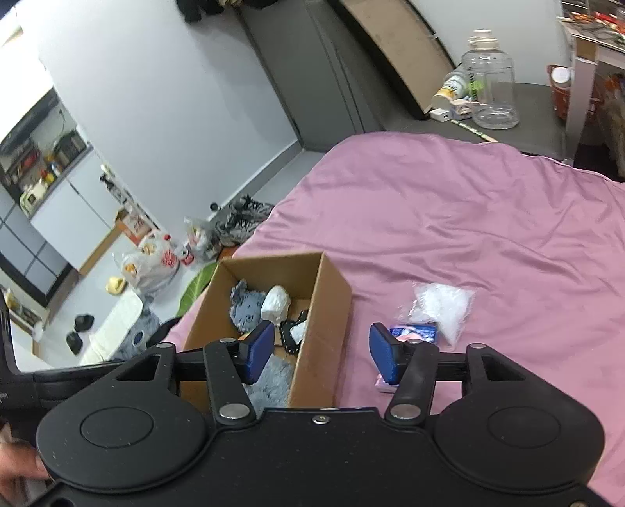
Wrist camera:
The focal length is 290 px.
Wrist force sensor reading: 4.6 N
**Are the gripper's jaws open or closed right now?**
Open

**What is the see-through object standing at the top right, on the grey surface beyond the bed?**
It is a large clear jar or bottle with a pale lid.

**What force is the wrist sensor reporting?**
4.6 N

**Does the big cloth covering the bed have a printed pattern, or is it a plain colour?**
Plain, with some wrinkles

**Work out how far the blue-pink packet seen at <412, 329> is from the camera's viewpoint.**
roughly 11.0 in

